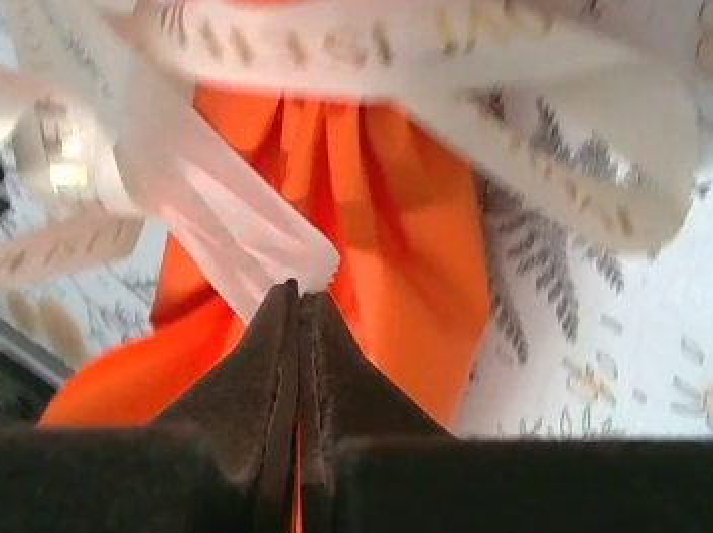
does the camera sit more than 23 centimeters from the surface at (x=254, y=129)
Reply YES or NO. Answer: NO
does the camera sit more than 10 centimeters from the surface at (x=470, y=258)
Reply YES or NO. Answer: YES
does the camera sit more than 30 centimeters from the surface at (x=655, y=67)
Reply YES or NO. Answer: NO
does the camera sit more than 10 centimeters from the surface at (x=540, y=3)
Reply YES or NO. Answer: YES
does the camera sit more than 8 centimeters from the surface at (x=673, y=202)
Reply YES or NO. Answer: YES
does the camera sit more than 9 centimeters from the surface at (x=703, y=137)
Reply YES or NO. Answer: YES
